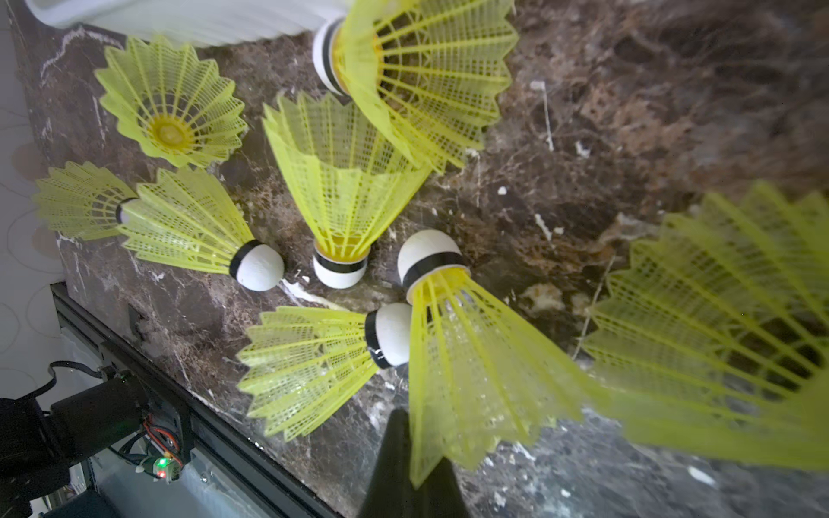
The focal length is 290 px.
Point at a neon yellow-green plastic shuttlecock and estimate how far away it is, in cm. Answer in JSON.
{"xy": [177, 108], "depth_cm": 17.8}
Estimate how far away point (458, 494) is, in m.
0.06
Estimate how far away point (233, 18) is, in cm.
12.5
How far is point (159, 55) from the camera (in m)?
0.16
